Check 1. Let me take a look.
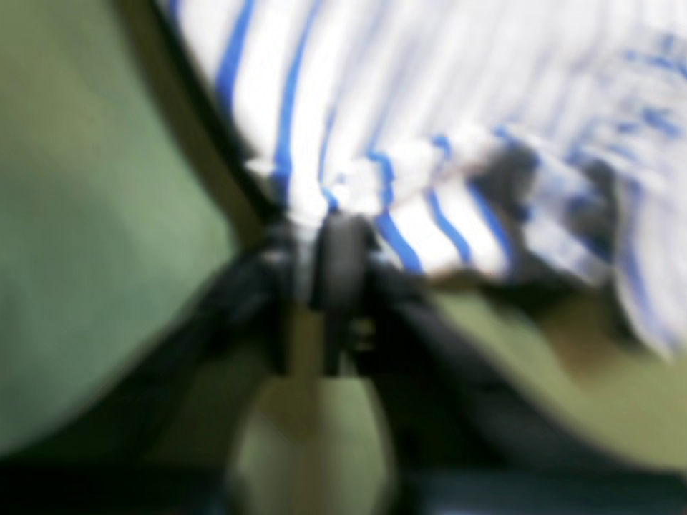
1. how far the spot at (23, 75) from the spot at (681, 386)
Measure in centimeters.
About 27.7 cm
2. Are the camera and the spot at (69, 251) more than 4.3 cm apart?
Yes
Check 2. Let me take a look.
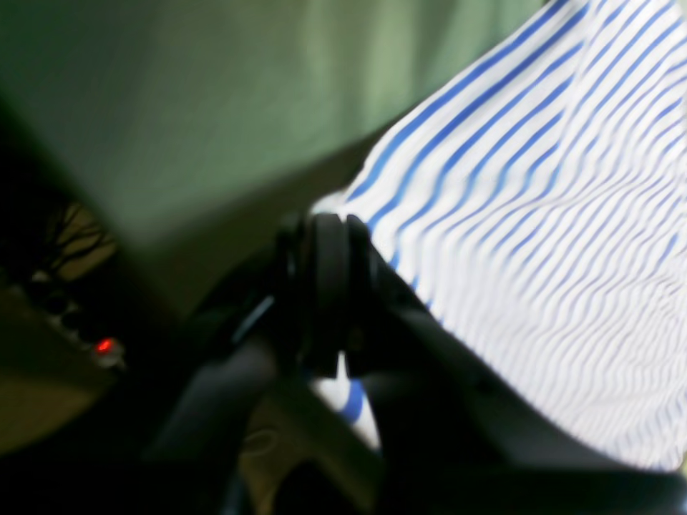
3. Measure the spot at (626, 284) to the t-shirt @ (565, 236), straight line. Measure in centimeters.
About 12.4 cm
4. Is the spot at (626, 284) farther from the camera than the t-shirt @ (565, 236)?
Yes
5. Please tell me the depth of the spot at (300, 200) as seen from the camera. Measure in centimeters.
About 20.4 cm
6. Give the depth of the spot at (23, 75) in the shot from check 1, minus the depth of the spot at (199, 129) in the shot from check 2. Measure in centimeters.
-6.5 cm
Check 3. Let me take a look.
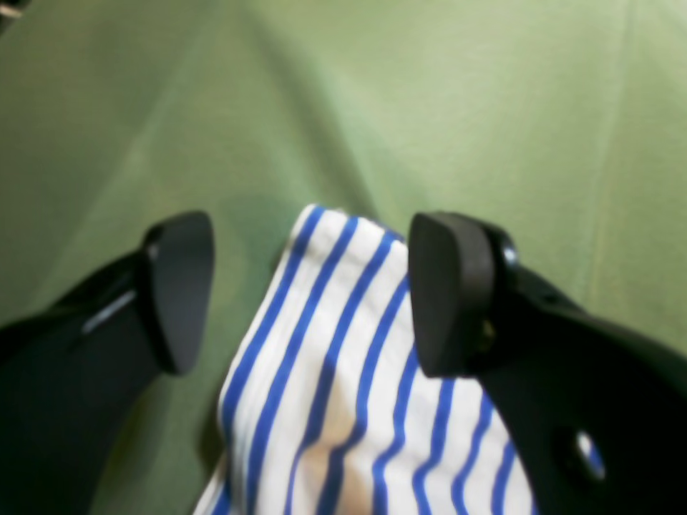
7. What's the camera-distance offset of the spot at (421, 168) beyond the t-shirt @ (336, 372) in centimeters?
About 3.7 cm
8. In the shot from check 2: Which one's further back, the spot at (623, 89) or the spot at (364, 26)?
The spot at (623, 89)
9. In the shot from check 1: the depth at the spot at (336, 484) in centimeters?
About 12.3 cm
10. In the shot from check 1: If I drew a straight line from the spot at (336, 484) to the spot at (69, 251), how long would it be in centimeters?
About 10.8 cm
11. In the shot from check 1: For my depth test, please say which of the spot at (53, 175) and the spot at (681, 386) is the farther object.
The spot at (681, 386)
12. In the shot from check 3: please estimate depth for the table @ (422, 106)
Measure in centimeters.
About 22.0 cm
